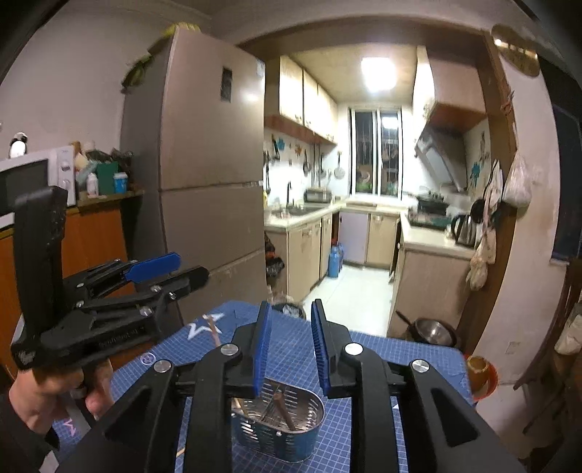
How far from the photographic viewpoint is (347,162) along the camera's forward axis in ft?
9.864

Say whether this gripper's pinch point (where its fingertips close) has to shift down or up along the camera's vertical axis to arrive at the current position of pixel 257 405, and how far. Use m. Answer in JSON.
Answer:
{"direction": "down", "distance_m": 0.228}

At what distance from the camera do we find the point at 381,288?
230.8 cm

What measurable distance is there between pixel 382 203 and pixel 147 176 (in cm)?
290.6

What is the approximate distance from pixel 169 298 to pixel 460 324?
165.6 centimetres

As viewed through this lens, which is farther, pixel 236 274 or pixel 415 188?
pixel 415 188

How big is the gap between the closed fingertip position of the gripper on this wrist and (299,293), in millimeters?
1860

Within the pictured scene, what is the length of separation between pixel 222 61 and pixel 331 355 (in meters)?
1.081

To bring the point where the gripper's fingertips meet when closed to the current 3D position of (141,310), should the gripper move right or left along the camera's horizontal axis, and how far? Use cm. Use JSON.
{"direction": "left", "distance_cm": 8.7}

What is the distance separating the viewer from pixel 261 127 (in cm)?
101.0

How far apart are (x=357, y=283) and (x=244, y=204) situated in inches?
72.58

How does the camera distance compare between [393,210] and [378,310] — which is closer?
[378,310]

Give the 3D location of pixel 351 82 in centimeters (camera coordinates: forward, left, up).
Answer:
(201.8, -71.1, 191.8)

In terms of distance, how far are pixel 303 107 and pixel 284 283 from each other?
163.4cm

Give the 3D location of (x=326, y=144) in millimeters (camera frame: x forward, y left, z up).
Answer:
(2930, -520, 1475)

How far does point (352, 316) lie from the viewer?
184.0 cm

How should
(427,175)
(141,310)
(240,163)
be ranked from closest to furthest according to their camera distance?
(141,310) < (240,163) < (427,175)

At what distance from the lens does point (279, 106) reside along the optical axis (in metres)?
1.526

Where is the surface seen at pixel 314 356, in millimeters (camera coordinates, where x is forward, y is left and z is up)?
(500, -59, -263)

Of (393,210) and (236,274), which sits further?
(393,210)

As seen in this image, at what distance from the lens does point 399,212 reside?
2474 millimetres

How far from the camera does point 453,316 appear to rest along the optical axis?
116.9 cm

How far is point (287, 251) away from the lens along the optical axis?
1.636 meters

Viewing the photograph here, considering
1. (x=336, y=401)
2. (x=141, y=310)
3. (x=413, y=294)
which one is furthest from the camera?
(x=413, y=294)

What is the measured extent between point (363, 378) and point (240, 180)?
1.004m

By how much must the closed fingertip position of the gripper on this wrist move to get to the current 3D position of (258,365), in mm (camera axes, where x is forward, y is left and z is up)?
(-54, 13, -7)

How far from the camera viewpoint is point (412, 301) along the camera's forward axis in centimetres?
128.2
